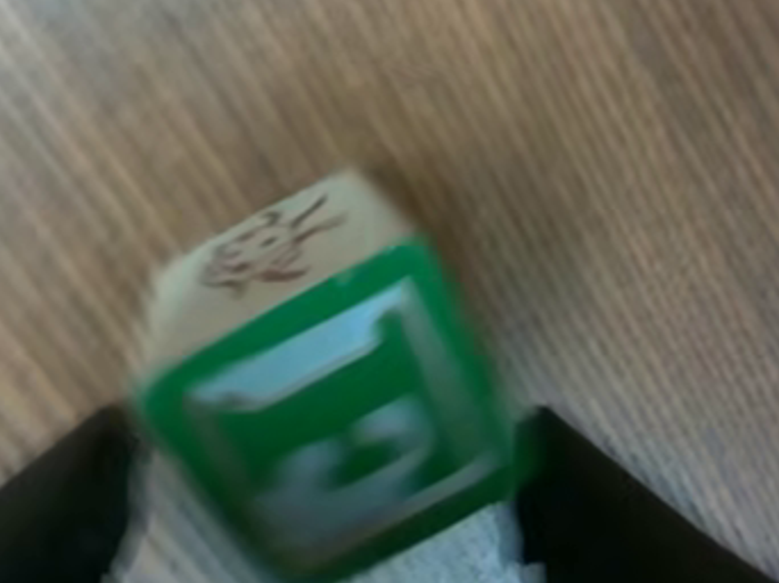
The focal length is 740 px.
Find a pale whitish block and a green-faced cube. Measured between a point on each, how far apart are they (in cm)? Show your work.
Pale whitish block: at (335, 224), depth ≈ 8.3 cm
Green-faced cube: at (320, 408), depth ≈ 7.3 cm
Difference across the image ≈ 1.8 cm
Depth difference = 8.3 - 7.3 = 1.0 cm
Distance = sqrt(difference across the image^2 + depth difference^2) = sqrt(1.8^2 + 1.0^2) = 2.1 cm
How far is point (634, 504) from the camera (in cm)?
6.6
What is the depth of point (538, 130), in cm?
9.8
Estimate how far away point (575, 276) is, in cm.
10.4
